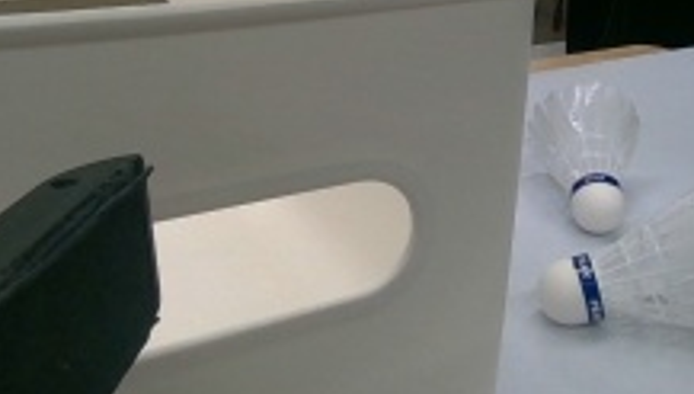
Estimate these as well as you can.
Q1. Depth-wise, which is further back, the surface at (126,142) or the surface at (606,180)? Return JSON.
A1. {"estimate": "surface at (606,180)"}

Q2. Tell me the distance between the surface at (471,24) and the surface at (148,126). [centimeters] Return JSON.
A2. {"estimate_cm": 6.4}

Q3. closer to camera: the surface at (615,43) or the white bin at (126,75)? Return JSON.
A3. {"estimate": "white bin at (126,75)"}

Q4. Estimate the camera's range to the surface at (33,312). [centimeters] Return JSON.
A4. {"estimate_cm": 6.7}

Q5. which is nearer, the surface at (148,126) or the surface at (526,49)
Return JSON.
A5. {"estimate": "surface at (148,126)"}

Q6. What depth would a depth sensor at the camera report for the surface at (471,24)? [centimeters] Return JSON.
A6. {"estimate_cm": 13.5}

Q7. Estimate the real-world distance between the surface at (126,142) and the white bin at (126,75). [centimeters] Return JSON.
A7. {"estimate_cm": 1.1}

